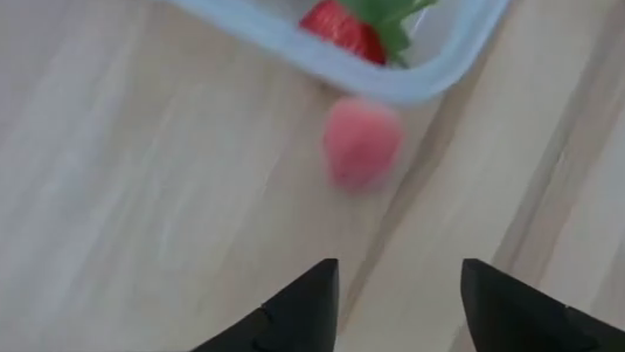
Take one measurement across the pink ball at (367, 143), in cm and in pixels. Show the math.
Actual span ≈ 2.7 cm
Opposite edges: (324, 143), (401, 143)
Apparent span = 401 − 324 = 77 px
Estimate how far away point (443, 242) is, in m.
0.150
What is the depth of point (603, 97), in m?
0.158
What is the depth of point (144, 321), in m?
0.141
